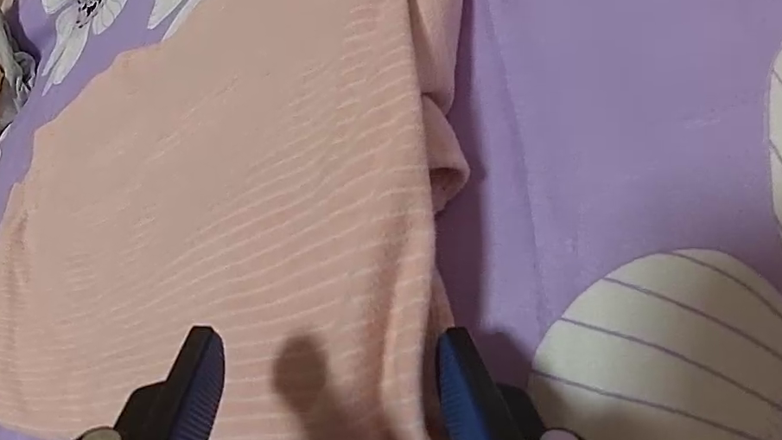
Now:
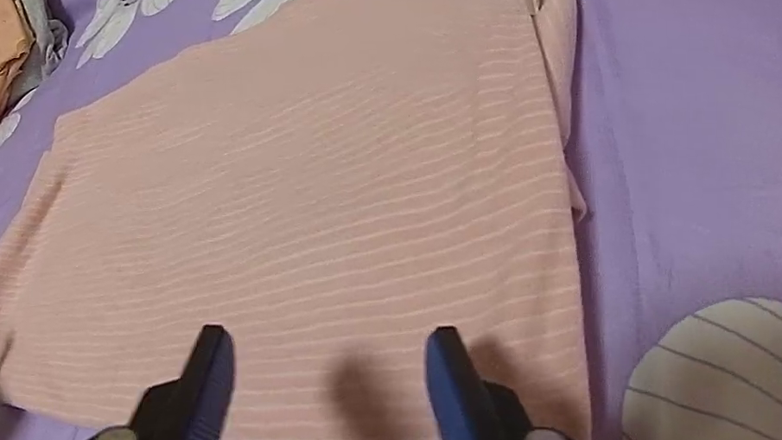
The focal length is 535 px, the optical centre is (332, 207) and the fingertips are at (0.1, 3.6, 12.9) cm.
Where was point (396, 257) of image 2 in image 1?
[266, 244]
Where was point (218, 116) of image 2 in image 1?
[141, 125]
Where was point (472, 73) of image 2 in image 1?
[340, 37]
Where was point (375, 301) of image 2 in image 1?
[248, 292]
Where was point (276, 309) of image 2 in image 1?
[171, 310]
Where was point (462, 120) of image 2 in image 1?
[328, 90]
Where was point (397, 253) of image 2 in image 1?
[267, 240]
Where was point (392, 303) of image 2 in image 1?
[262, 293]
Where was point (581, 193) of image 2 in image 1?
[464, 151]
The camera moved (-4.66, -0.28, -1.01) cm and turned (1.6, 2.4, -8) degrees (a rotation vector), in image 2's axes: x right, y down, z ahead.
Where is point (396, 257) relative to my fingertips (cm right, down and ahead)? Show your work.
Same point in image 1: (266, 244)
Lens distortion: small
Corrected for the turn = (266, 244) rotated by (-1.6, -2.4, 8) degrees = (237, 248)
Disparity in x = 237 - 396 = -159 px
Pixels from centre = 237 - 332 = -95 px
Depth = (focal length * move right - pixels from centre * move ahead) / disparity = (535 * (-4.66) - (-95) * (-1.01)) / (-159) = (-2493.1 - 95.95) / (-159) = -2589.05 / (-159) = 16.3 cm
Right of the camera = (x - centre x) * depth / focal length = (396 - 332) * 16.3 / 535 = 1.9 cm
Down from the camera = (y - centre y) * depth / focal length = (257 - 207) * 16.3 / 535 = 1.5 cm
From the fingertips = (right, down, depth) - fingertips = (1.9, 1.5, 16.3) - (0.1, 3.6, 12.9) = (1.8, -2.1, 3.4) cm
Between the fingers? no
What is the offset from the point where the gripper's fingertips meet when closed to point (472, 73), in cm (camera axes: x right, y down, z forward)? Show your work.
Same point in image 1: (340, 37)
Lens distortion: small
Corrected for the turn = (340, 37) rotated by (-1.6, -2.4, 8) degrees = (340, 55)
Disparity in x = 340 - 472 = -132 px
Pixels from centre = 340 - 332 = 8 px
Depth = (focal length * move right - pixels from centre * move ahead) / disparity = (535 * (-4.66) - 8 * (-1.01)) / (-132) = (-2493.1 - (-8.08)) / (-132) = -2485.02 / (-132) = 18.8 cm
Right of the camera ~ 5.1 cm
Down from the camera ~ -5.0 cm
From the fingertips = (right, down, depth) - fingertips = (5.1, -5.0, 18.8) - (0.1, 3.6, 12.9) = (5.0, -8.6, 5.9) cm
Between the fingers? no
